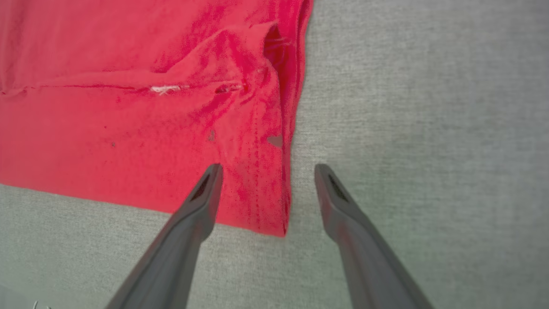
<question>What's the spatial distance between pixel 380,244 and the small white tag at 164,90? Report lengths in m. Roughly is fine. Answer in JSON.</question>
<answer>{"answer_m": 0.14}</answer>
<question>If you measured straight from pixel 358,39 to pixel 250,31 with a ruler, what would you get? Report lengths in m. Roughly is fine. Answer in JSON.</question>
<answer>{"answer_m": 0.06}</answer>
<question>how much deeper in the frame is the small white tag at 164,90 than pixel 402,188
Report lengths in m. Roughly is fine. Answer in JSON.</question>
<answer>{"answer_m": 0.03}</answer>
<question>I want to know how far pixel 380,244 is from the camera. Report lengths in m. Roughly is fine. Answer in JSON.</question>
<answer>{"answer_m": 0.07}</answer>
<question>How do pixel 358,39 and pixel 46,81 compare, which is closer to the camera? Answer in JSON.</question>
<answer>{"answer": "pixel 358,39"}</answer>
